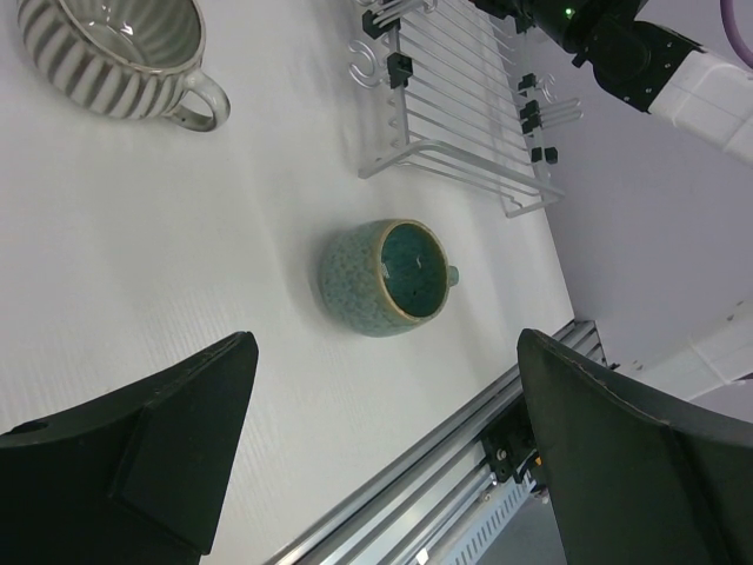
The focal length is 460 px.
Toward the rack located at [468, 128], the teal-green cup must move in the image in this vertical direction: up.
Pushing the teal-green cup to the rack located at [468, 128] moves it, in depth from the camera, farther
